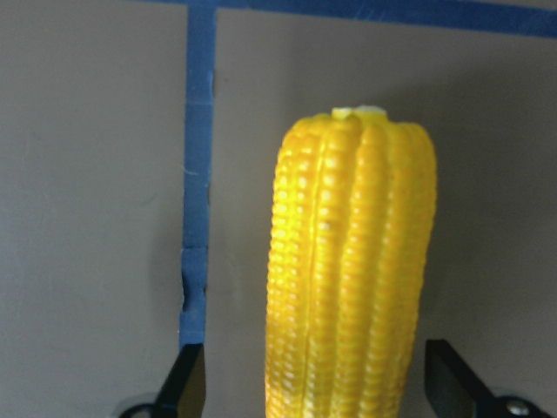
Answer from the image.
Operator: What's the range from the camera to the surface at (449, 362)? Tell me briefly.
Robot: Maybe 12.6 cm.
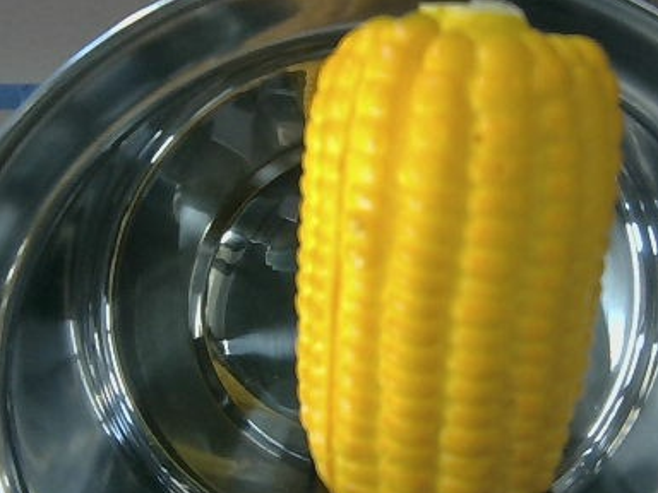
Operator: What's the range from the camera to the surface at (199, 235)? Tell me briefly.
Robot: Maybe 28.1 cm.
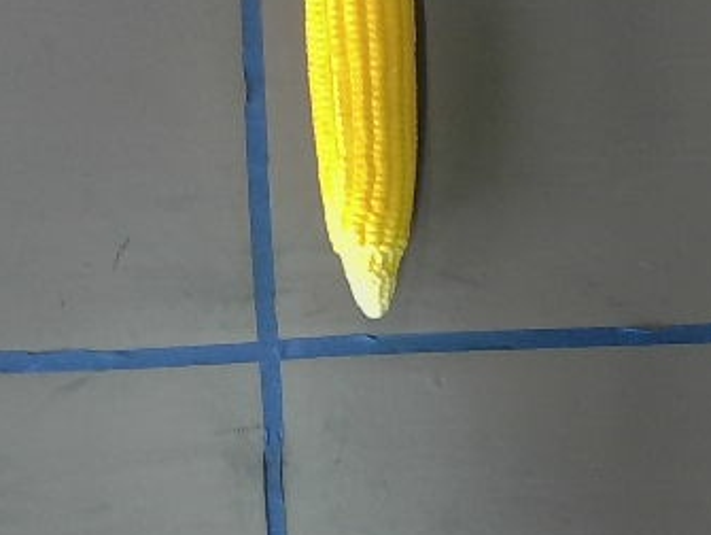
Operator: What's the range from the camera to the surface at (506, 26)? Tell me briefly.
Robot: Maybe 47.0 cm.
